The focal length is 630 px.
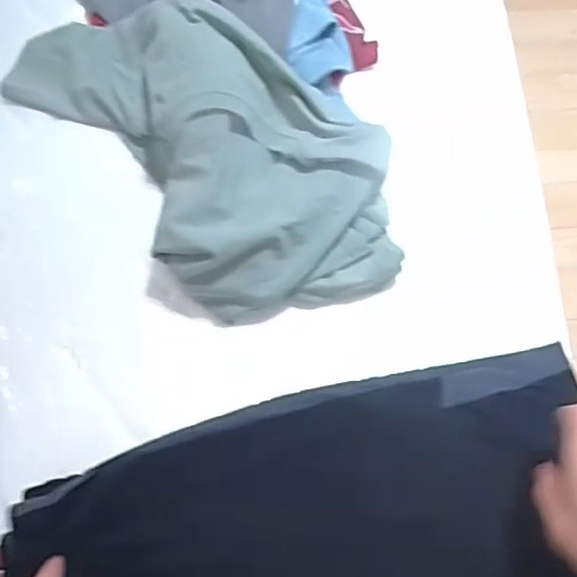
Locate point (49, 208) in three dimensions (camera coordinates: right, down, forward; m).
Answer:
(-0.236, -0.079, 0.624)

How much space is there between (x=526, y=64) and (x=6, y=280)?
109.9 centimetres

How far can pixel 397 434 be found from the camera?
48.4cm

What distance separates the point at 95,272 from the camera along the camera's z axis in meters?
0.59

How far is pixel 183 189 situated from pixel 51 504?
274 millimetres

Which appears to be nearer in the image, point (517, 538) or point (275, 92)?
point (517, 538)

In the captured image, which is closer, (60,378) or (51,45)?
(60,378)

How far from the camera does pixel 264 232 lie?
0.53 m

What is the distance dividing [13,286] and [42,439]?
0.487 ft

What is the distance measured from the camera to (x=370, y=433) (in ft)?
1.58

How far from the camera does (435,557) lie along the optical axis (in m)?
0.45

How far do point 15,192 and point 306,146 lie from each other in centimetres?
30.2

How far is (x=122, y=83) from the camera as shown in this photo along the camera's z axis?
0.66 meters

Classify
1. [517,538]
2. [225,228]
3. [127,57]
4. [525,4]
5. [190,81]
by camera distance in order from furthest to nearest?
[525,4] → [127,57] → [190,81] → [225,228] → [517,538]

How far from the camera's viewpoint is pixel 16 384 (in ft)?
1.80

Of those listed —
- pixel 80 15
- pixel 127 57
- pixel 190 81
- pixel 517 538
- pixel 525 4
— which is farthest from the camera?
pixel 525 4

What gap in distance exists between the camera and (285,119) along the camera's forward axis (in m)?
0.61

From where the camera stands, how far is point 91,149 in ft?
2.13

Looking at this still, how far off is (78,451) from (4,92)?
0.39 meters

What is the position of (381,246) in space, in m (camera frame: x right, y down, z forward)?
(0.085, -0.038, 0.579)

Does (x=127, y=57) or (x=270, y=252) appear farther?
(x=127, y=57)

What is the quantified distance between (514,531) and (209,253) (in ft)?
1.02

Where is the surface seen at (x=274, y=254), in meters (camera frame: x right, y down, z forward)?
(-0.012, -0.030, 0.545)
